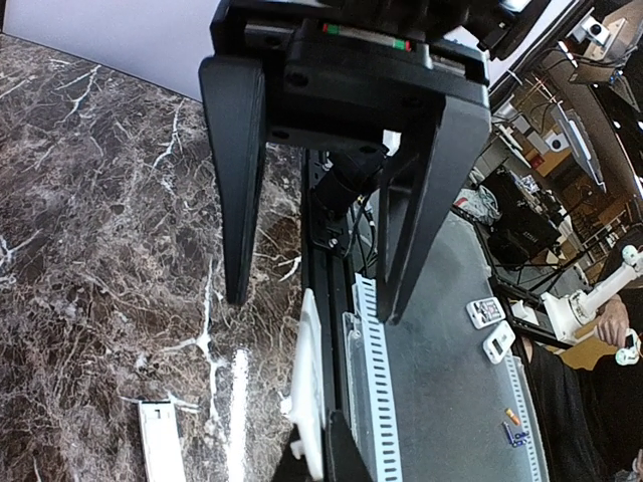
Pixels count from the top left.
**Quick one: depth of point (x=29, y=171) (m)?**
0.298 metres.

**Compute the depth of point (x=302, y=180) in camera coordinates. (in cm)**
57.1 centimetres.

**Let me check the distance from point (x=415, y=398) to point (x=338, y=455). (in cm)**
40.1 centimetres.

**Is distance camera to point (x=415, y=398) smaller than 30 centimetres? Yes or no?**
No.

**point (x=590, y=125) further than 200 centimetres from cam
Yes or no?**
Yes.

